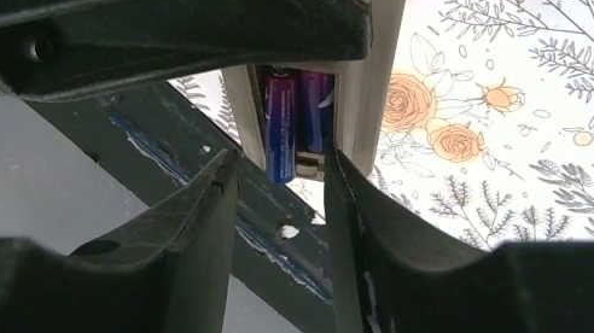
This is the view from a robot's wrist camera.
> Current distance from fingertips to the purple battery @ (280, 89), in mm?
27 mm
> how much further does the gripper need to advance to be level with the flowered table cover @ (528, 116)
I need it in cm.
7.5 cm
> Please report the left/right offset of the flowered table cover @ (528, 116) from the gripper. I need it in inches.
right 5.2 in
